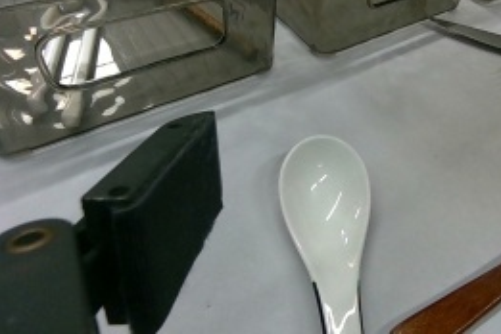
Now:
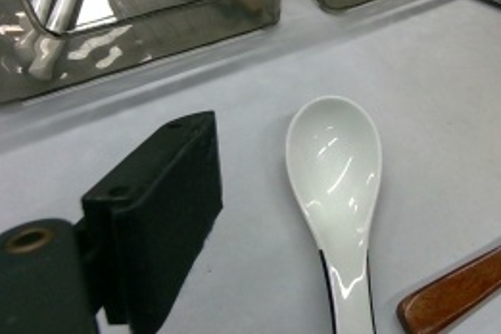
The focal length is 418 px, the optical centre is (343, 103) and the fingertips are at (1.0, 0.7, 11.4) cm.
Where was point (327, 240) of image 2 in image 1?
[320, 273]
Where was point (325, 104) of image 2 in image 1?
[315, 143]
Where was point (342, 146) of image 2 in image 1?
[332, 183]
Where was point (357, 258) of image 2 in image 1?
[349, 288]
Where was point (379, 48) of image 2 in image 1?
[366, 88]
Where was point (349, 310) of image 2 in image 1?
out of view
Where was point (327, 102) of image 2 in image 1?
[317, 142]
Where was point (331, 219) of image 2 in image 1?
[323, 252]
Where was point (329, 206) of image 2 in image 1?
[321, 240]
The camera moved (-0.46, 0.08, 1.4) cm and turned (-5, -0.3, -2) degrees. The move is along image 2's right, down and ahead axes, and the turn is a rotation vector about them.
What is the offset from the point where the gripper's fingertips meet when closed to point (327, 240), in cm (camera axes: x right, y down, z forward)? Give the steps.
Same point in image 1: (320, 273)
Lens distortion: small
Corrected for the turn = (320, 273) rotated by (5, 0.3, 2) degrees = (318, 231)
Parallax in x = 318 - 327 = -9 px, too small to triangulate
Depth by eye: about 15.9 cm
Right of the camera = (x - centre x) * depth / focal length = (327 - 343) * 15.9 / 418 = -0.6 cm
Down from the camera = (y - centre y) * depth / focal length = (240 - 103) * 15.9 / 418 = 5.2 cm
Offset = (right, down, depth) - fingertips = (-0.6, 5.2, 15.9) - (1.0, 0.7, 11.4) = (-1.6, 4.5, 4.5) cm
Between the fingers? no
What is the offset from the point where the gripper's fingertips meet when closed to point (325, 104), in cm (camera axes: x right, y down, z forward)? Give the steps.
Same point in image 1: (315, 143)
Lens distortion: small
Corrected for the turn = (315, 143) rotated by (5, 0.3, 2) degrees = (317, 105)
Parallax in x = 317 - 325 = -8 px, too small to triangulate
Depth by eye: about 18.8 cm
Right of the camera = (x - centre x) * depth / focal length = (325 - 343) * 18.8 / 418 = -0.8 cm
Down from the camera = (y - centre y) * depth / focal length = (104 - 103) * 18.8 / 418 = 0.0 cm
Offset = (right, down, depth) - fingertips = (-0.8, 0.0, 18.8) - (1.0, 0.7, 11.4) = (-1.8, -0.7, 7.4) cm
Between the fingers? no
